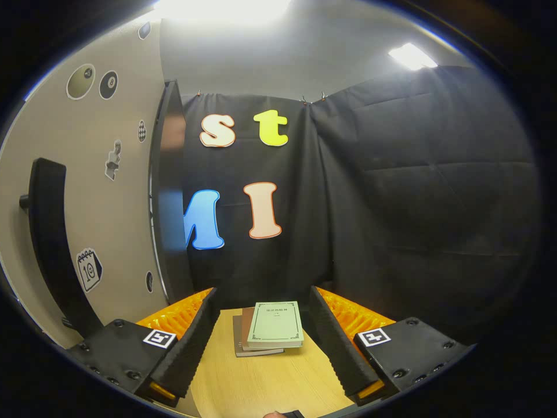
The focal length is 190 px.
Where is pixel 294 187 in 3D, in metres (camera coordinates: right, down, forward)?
(0.080, -0.121, 0.905)

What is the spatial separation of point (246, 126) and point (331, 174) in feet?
1.71

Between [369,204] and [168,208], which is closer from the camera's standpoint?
[168,208]

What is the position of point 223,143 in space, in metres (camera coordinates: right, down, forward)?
(-0.265, -0.372, 0.836)

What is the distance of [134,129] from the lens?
209 mm

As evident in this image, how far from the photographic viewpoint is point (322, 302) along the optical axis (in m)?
0.12

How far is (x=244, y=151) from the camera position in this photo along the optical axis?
2.822ft

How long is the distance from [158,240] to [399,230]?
0.79 metres

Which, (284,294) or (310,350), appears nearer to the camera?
(310,350)

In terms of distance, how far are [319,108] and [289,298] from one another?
1.20 meters

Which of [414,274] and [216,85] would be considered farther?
[216,85]

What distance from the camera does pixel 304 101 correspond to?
3.216 ft

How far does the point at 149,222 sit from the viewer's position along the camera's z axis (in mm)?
284

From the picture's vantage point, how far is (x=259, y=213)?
849 mm

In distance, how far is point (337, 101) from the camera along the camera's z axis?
83.1cm

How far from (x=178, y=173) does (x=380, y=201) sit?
2.517 feet

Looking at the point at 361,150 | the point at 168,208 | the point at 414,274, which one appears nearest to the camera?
the point at 168,208

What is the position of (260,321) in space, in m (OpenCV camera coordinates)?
(-0.048, 0.386, 0.466)

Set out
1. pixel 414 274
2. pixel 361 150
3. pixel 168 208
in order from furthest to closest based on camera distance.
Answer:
pixel 361 150 > pixel 414 274 > pixel 168 208

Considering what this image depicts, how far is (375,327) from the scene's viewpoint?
75 mm

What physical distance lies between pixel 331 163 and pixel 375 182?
0.25 metres

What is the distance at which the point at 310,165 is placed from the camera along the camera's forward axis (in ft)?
2.93

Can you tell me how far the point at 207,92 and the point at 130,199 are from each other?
1.03 meters
